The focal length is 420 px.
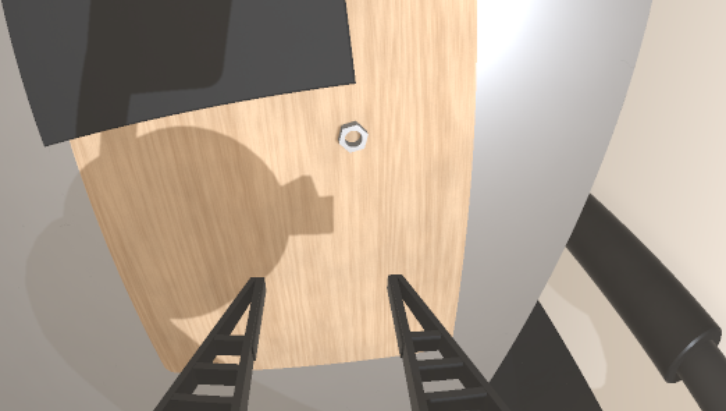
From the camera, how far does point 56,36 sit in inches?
3.90

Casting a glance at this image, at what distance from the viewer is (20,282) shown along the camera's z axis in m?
0.23

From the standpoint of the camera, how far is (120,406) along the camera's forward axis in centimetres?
30.0

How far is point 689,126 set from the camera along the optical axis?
1.568ft

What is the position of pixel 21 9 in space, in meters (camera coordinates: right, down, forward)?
(-0.105, -0.062, 0.092)

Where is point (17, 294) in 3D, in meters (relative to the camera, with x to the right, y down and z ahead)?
(-0.249, 0.065, 0.230)

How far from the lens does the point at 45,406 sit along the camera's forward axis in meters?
0.30

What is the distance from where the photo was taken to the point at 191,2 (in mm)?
103

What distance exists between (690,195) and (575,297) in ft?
0.98

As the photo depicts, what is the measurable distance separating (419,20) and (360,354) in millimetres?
221

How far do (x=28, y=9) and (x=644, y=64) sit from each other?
75.6 cm

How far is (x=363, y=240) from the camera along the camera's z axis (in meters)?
0.24

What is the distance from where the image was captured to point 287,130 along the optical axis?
0.20m
